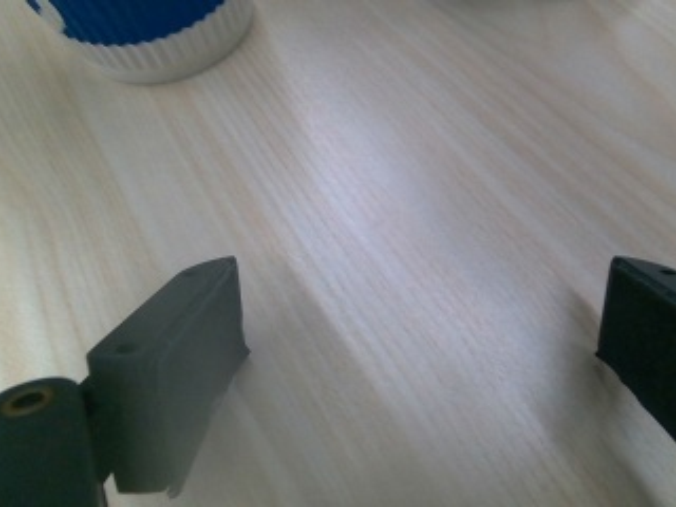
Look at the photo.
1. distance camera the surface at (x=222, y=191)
About 12.4 cm
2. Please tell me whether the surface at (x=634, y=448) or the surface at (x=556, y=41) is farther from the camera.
The surface at (x=556, y=41)
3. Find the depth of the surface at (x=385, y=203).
About 11.7 cm
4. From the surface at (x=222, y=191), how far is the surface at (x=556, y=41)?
About 10.9 cm
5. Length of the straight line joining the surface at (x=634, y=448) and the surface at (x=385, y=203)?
About 7.7 cm
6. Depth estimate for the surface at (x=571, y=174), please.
About 11.5 cm
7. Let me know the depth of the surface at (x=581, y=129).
About 12.0 cm
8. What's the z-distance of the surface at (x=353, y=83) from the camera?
About 13.5 cm
